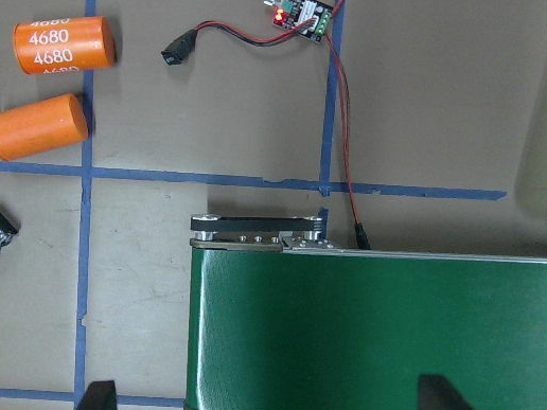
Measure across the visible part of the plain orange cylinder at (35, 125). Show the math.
Actual size ≈ 4.5 cm
Opposite edges: (30, 103), (42, 152)
Size in pixels = √((42 - 30)² + (152 - 103)²) = 50 px
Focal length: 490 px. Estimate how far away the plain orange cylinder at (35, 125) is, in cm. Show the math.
Distance from the camera = focal length · actual size / size in pixels = 490 · 4.5 / 50 = 44.1 cm
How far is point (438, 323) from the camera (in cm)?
43.7
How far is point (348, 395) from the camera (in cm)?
44.4
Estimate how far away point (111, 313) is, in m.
0.51
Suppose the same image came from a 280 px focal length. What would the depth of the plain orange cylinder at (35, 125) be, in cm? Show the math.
Distance from the camera = focal length · actual size / size in pixels = 280 · 4.5 / 50 = 25.2 cm
